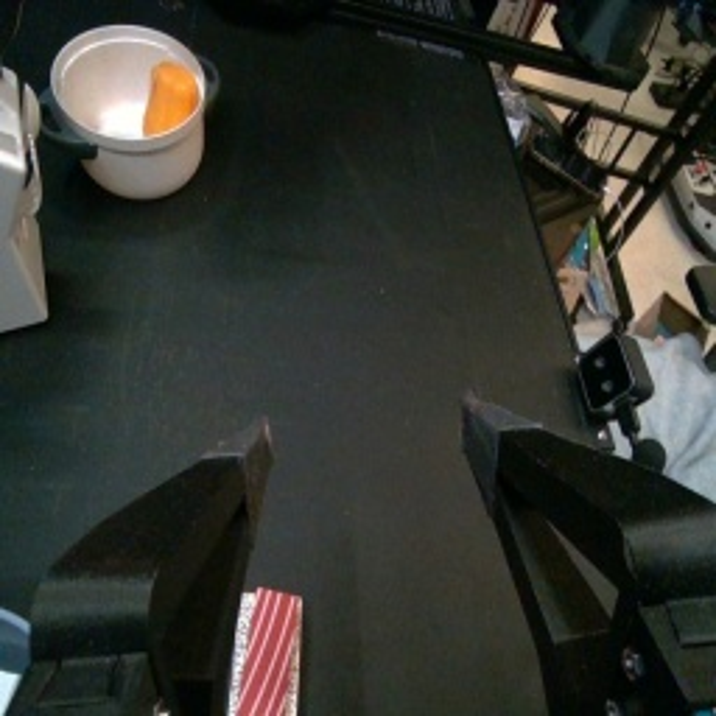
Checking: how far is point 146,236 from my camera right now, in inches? 14.5 in
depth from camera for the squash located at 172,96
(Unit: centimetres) 37.5 cm
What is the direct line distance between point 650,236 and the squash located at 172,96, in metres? 2.491 m
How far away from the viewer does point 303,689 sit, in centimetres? 26.3 cm
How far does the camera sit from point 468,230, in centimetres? 45.9 cm
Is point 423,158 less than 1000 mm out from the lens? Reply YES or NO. YES
